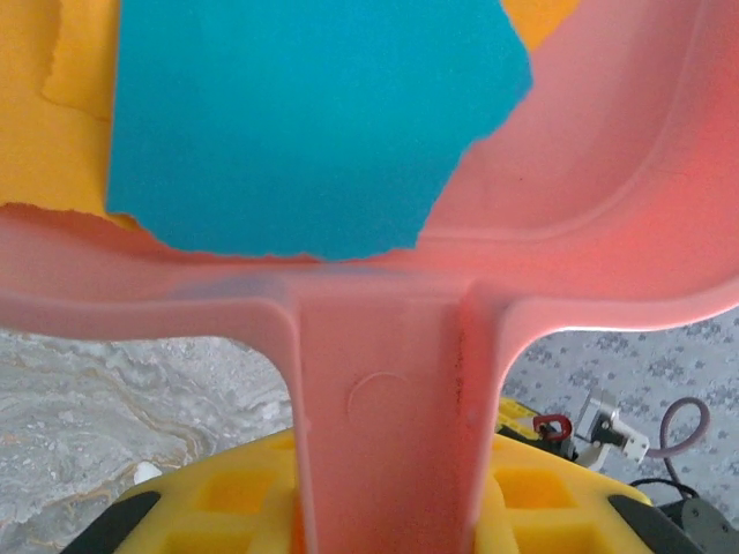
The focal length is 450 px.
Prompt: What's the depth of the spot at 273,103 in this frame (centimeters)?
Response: around 6.7 centimeters

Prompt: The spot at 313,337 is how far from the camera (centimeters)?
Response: around 5.9 centimeters

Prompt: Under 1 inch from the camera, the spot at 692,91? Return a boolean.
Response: false

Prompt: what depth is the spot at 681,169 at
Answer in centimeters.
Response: around 8.0 centimeters

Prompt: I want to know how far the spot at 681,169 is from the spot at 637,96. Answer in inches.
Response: around 0.6 inches

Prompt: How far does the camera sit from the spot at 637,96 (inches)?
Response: around 3.3 inches

